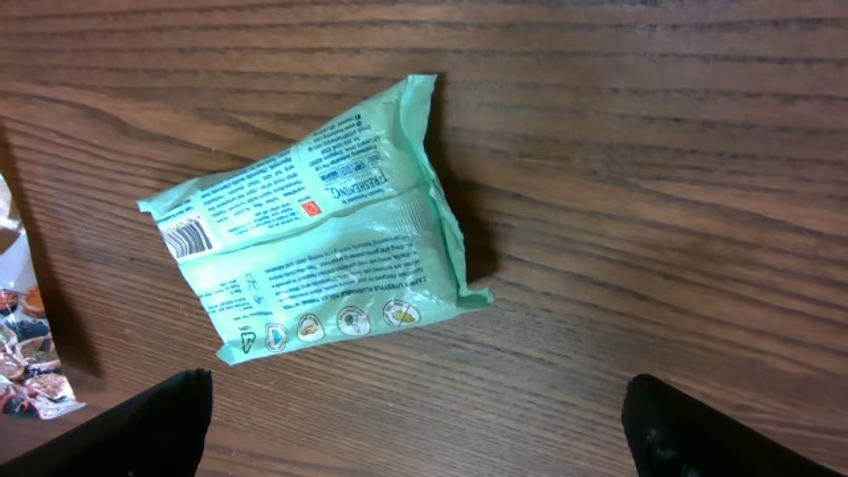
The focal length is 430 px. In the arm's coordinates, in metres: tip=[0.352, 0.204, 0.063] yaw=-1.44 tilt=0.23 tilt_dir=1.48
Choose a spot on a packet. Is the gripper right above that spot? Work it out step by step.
Packet: pixel (36, 395)
Where the gripper would land: (455, 291)
Offset right in the image ≈ -0.214 m
Offset up in the image ≈ -0.089 m
Image right, in the arm's axes = (cos(yaw), sin(yaw)) = (cos(-1.44), sin(-1.44)) = (0.130, -0.991)
Image up, in the arm's axes = (-sin(yaw), cos(yaw)) = (0.991, 0.130)
Move = offset right × image right + offset up × image up = -0.214 × (0.130, -0.991) + (-0.089) × (0.991, 0.130) = (-0.116, 0.201) m
Goal = tip + move = (0.352, 0.204) + (-0.116, 0.201) = (0.236, 0.405) m
Length of the move = √((-0.116)² + 0.201²) = 0.232 m
Lined up (within 0.02 m)? 0.232 ≥ 0.02, so no
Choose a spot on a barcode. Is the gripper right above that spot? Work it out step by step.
Barcode: pixel (187, 239)
Where the gripper would land: (455, 291)
Offset right in the image ≈ -0.102 m
Offset up in the image ≈ 0.007 m
Image right, in the arm's axes = (cos(yaw), sin(yaw)) = (cos(-1.44), sin(-1.44)) = (0.130, -0.991)
Image up, in the arm's axes = (-sin(yaw), cos(yaw)) = (0.991, 0.130)
Move = offset right × image right + offset up × image up = -0.102 × (0.130, -0.991) + 0.007 × (0.991, 0.130) = (-0.006, 0.102) m
Goal = tip + move = (0.352, 0.204) + (-0.006, 0.102) = (0.346, 0.306) m
Length of the move = √((-0.006)² + 0.102²) = 0.102 m
Lined up (within 0.02 m)? 0.102 ≥ 0.02, so no
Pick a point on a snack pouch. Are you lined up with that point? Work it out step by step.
Snack pouch: pixel (313, 236)
Where the gripper would land: (455, 291)
Offset right in the image ≈ -0.049 m
Offset up in the image ≈ 0.014 m
Image right, in the arm's axes = (cos(yaw), sin(yaw)) = (cos(-1.44), sin(-1.44)) = (0.130, -0.991)
Image up, in the arm's axes = (-sin(yaw), cos(yaw)) = (0.991, 0.130)
Move = offset right × image right + offset up × image up = -0.049 × (0.130, -0.991) + 0.014 × (0.991, 0.130) = (0.008, 0.050) m
Goal = tip + move = (0.352, 0.204) + (0.008, 0.050) = (0.360, 0.254) m
Length of the move = √(0.008² + 0.050²) = 0.051 m
Lined up (within 0.02 m)? 0.051 ≥ 0.02, so no
